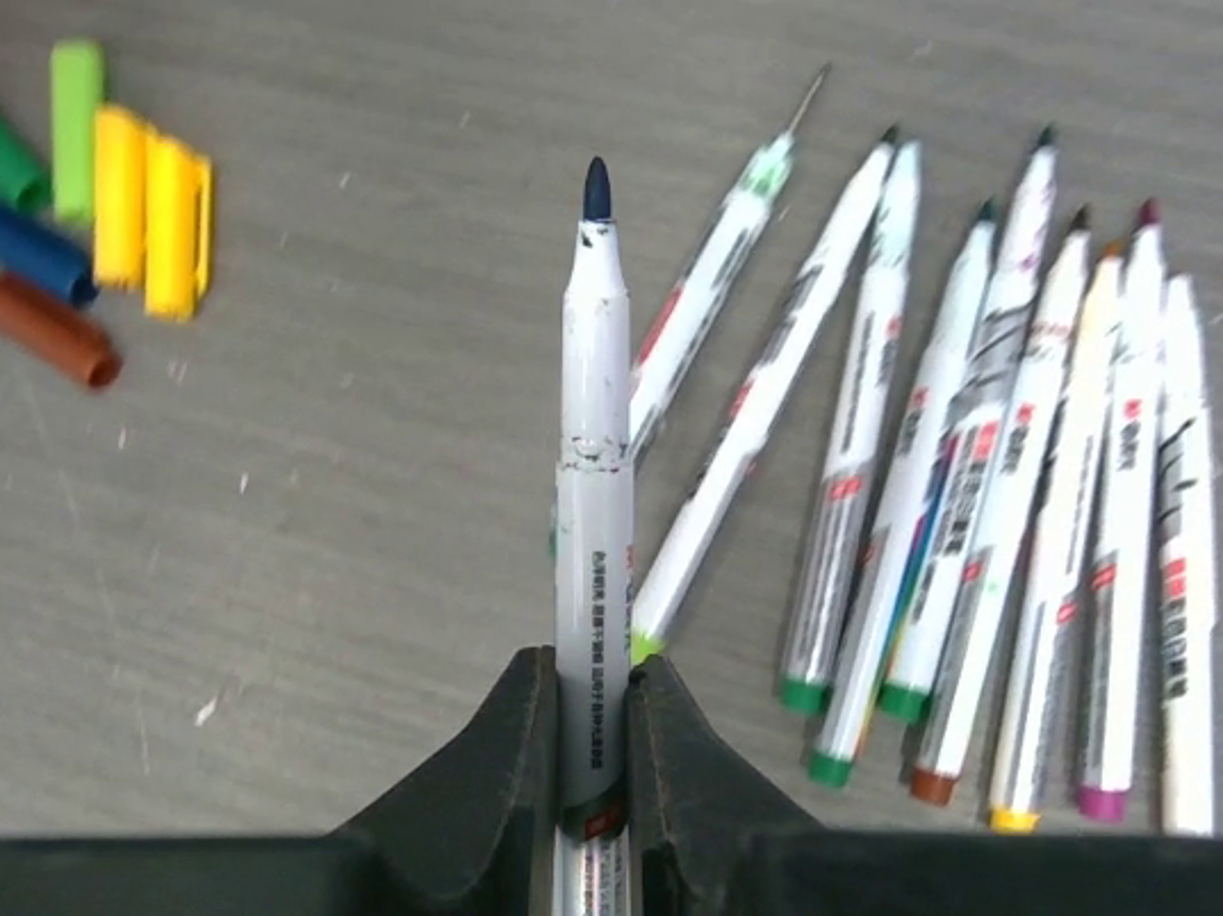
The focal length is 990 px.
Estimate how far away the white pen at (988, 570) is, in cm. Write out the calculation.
Physical size ≈ 13.4 cm
Endpoints: (928, 800), (1084, 209)
Size in pixels = √((1084 - 928)² + (800 - 209)²) = 611 px
Distance = focal length × physical size / size in pixels = 990 × 13.4 / 611 = 21.7 cm
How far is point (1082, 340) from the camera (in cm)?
21.2
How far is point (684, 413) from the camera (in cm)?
22.9
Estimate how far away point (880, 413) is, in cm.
21.7
